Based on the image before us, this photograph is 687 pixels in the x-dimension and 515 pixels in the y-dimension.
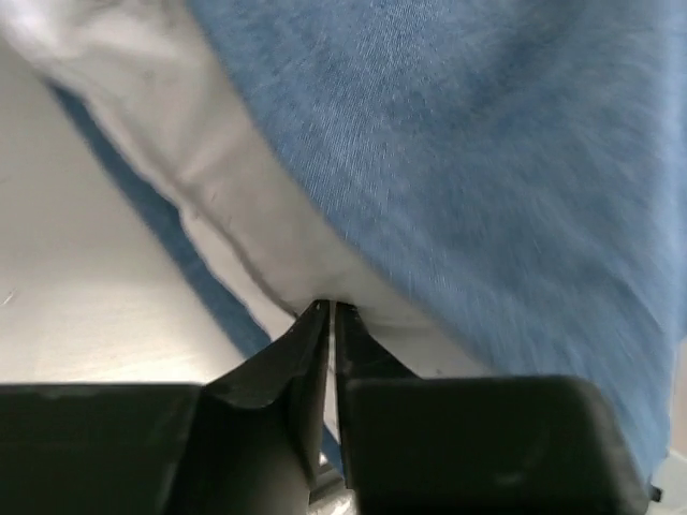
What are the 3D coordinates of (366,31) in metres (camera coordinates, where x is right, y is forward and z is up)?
(0.007, 0.149, 0.083)

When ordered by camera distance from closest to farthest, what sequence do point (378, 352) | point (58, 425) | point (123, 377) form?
1. point (58, 425)
2. point (378, 352)
3. point (123, 377)

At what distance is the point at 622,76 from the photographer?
0.164 meters

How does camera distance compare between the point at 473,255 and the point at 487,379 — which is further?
the point at 473,255

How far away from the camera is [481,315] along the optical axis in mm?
140

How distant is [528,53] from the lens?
0.167m

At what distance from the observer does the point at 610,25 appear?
16.7 centimetres

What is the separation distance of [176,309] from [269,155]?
0.106m

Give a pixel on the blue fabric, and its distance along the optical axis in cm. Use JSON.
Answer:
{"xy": [482, 161], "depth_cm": 15.7}

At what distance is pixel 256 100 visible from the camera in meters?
0.136

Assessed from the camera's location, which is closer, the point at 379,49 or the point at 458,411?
the point at 458,411

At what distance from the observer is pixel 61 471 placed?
0.030 m

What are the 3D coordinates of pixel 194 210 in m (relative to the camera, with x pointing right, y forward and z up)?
(-0.057, 0.159, 0.020)

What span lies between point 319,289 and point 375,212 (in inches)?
1.30

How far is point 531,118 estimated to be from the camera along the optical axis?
0.162m

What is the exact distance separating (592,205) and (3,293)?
0.225 metres

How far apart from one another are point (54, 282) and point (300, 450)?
146mm

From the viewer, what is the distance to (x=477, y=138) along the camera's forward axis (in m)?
0.159
